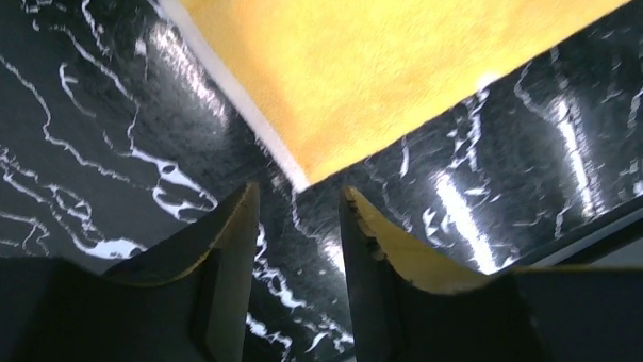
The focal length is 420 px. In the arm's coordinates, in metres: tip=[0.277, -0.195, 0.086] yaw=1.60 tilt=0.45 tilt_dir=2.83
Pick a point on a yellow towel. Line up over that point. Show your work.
Yellow towel: at (346, 9)
Going straight down, the gripper lands at: (283, 139)
Offset right in the picture ≈ 0.028 m
Offset up in the picture ≈ 0.057 m
Picture right, in the arm's axes = (cos(yaw), sin(yaw)) = (cos(1.60), sin(1.60)) = (-0.029, 1.000)
Picture up, in the arm's axes = (-sin(yaw), cos(yaw)) = (-1.000, -0.029)
Move = offset right × picture right + offset up × picture up = 0.028 × (-0.029, 1.000) + 0.057 × (-1.000, -0.029) = (-0.058, 0.026) m
New position = tip + move = (0.277, -0.195) + (-0.058, 0.026) = (0.219, -0.169) m
Distance to move = √((-0.058)² + 0.026²) = 0.064 m
Lined up to begin with (within 0.02 m)? 0.064 ≥ 0.02, so no
